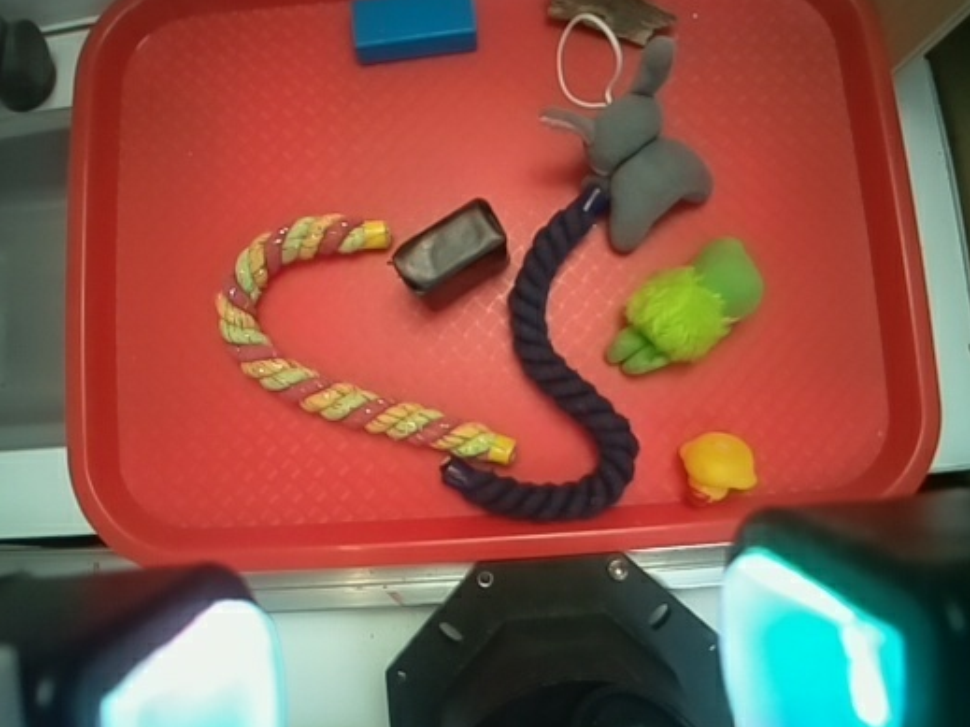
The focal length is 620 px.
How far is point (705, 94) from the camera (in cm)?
29.5
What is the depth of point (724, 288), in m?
0.266
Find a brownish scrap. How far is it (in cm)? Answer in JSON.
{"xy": [608, 2], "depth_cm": 29.2}
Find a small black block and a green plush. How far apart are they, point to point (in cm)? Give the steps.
Small black block: at (449, 249), depth ≈ 24.7 cm
Green plush: at (688, 309), depth ≈ 26.3 cm
Offset in the image plane ≈ 10.3 cm
Depth offset = 26.3 - 24.7 = 1.6 cm
Total distance = √(offset in the image plane² + depth offset²) = √(10.3² + 1.6²) = 10.4 cm
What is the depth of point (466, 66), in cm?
29.6
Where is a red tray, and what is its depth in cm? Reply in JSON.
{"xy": [109, 150], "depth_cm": 28.5}
